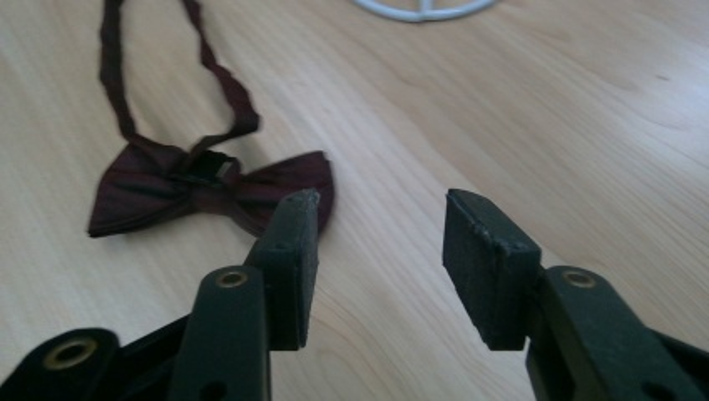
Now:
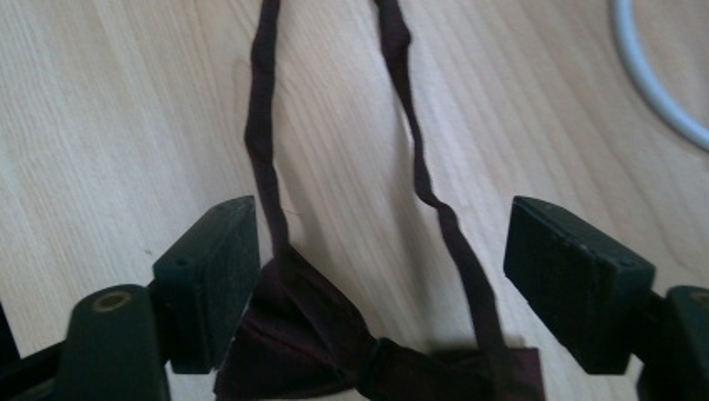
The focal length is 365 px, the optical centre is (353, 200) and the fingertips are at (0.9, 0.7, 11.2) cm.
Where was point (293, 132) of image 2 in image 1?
[139, 80]
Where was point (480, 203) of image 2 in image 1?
[270, 85]
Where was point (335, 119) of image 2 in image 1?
[166, 65]
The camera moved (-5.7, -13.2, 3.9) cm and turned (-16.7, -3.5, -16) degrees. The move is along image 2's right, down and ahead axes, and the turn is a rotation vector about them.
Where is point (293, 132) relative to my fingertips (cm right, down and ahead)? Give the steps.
In image 1: (139, 80)
Lens distortion: small
Corrected for the turn = (139, 80) rotated by (16.7, 3.5, 16) degrees = (195, -111)
Parallax in y = -111 - 132 = -243 px
Pixels from centre = -111 - 200 = -311 px
Depth = (focal length * move down - pixels from centre * move ahead) / parallax = (365 * (-13.2) - (-311) * 3.9) / (-243) = (-4818 - (-1212.9)) / (-243) = -3605.1 / (-243) = 14.8 cm
Right of the camera = (x - centre x) * depth / focal length = (293 - 353) * 14.8 / 365 = -2.4 cm
Down from the camera = (y - centre y) * depth / focal length = (132 - 200) * 14.8 / 365 = -2.8 cm
Offset = (right, down, depth) - fingertips = (-2.4, -2.8, 14.8) - (0.9, 0.7, 11.2) = (-3.3, -3.5, 3.6) cm
Between the fingers? no
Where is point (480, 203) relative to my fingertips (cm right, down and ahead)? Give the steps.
In image 1: (270, 85)
Lens distortion: small
Corrected for the turn = (270, 85) rotated by (16.7, 3.5, 16) degrees = (338, -64)
Parallax in y = -64 - 203 = -267 px
Pixels from centre = -64 - 200 = -264 px
Depth = (focal length * move down - pixels from centre * move ahead) / parallax = (365 * (-13.2) - (-264) * 3.9) / (-267) = (-4818 - (-1029.6)) / (-267) = -3788.4 / (-267) = 14.2 cm
Right of the camera = (x - centre x) * depth / focal length = (480 - 353) * 14.2 / 365 = 4.9 cm
Down from the camera = (y - centre y) * depth / focal length = (203 - 200) * 14.2 / 365 = 0.1 cm
Offset = (right, down, depth) - fingertips = (4.9, 0.1, 14.2) - (0.9, 0.7, 11.2) = (4.0, -0.6, 3.0) cm
Between the fingers? no
